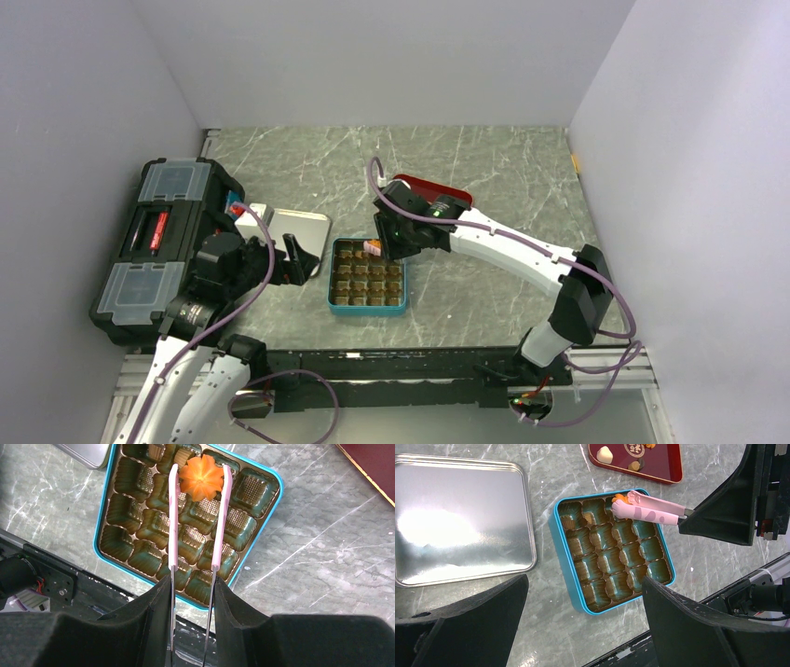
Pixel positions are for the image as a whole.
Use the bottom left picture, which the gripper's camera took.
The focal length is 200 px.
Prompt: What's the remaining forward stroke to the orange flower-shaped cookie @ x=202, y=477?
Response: about 84 mm

